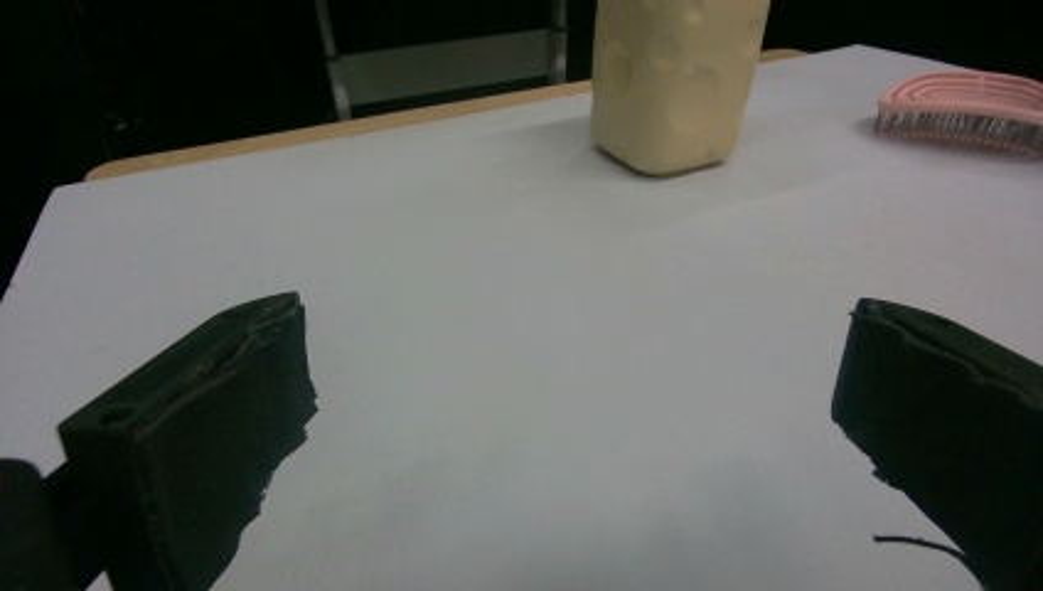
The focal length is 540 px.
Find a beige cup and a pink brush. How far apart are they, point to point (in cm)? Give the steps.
Beige cup: pixel (675, 45), depth ~ 29.7 cm
Pink brush: pixel (965, 107), depth ~ 37.2 cm
Gap across the image ~ 22.6 cm
Depth gap = 37.2 - 29.7 = 7.5 cm
Straight-line distance = sqrt(gap across the image**2 + depth gap**2) = sqrt(22.6**2 + 7.5**2) = 23.8 cm
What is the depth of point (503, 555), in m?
0.16
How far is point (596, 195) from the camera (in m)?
0.33
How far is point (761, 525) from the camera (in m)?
0.16
